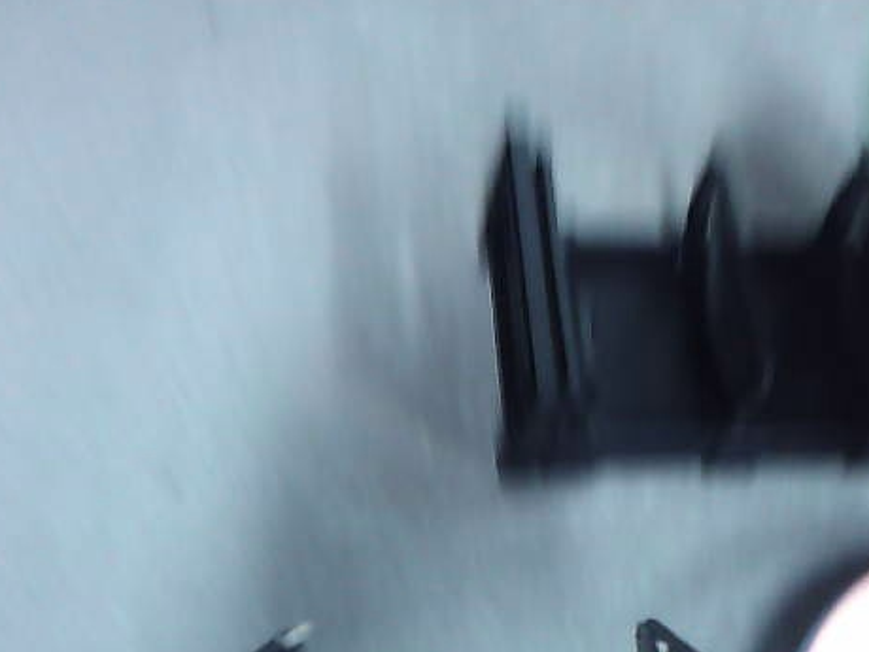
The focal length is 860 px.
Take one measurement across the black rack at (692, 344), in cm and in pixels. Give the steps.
Actual size ≈ 12.6 cm
Edges: (711, 163), (718, 462)
Size in the image = √((718 - 711)² + (462 - 163)²) = 299 px
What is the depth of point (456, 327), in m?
0.398
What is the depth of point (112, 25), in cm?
44.1
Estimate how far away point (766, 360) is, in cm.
31.9
